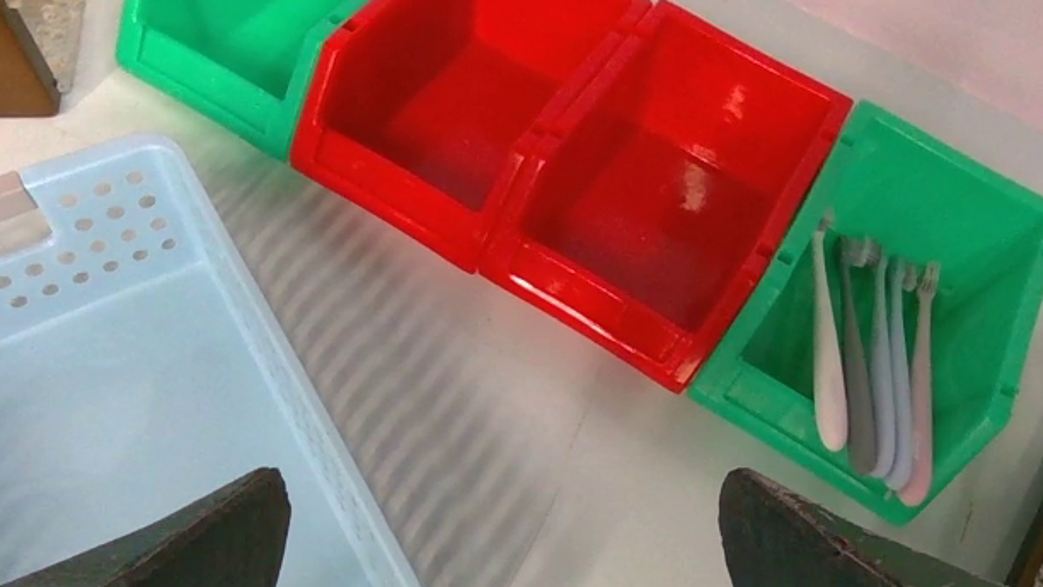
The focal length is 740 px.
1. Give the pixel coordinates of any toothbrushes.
(875, 354)
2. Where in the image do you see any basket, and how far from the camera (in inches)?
(116, 396), 14.0 inches
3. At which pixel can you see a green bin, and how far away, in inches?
(951, 243), 15.9 inches
